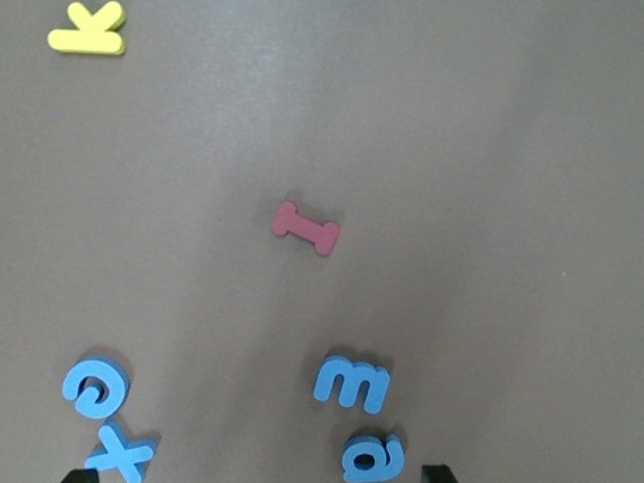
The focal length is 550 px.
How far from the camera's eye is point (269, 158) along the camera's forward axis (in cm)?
26.9

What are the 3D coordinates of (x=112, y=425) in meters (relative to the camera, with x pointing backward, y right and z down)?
(-0.278, -0.112, 0.098)

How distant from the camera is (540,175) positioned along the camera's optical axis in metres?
0.278

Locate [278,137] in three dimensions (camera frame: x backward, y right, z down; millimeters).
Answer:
(-268, -21, -50)

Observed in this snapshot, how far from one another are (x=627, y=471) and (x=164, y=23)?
13.34 inches

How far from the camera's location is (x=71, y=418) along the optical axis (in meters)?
0.281

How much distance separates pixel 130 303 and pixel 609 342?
252 millimetres

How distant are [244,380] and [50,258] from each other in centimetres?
11.8

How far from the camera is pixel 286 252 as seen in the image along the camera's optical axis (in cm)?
27.6

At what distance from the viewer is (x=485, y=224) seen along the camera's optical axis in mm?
279

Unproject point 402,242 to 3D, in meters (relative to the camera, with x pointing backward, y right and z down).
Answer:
(-0.278, 0.040, 0.001)

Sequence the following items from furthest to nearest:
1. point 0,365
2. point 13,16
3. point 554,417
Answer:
point 554,417 → point 0,365 → point 13,16

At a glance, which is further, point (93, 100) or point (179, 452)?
point (179, 452)

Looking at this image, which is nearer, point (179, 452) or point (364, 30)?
point (364, 30)

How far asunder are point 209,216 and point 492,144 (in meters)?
0.144

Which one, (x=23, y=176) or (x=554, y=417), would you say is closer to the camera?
(x=23, y=176)

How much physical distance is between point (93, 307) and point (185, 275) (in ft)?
0.167

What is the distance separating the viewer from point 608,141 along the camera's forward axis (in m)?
0.277

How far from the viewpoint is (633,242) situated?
0.934 feet

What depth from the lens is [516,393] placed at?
0.958ft

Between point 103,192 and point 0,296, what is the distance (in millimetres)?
78

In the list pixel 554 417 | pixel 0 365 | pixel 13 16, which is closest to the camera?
pixel 13 16

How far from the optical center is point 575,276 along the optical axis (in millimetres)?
285
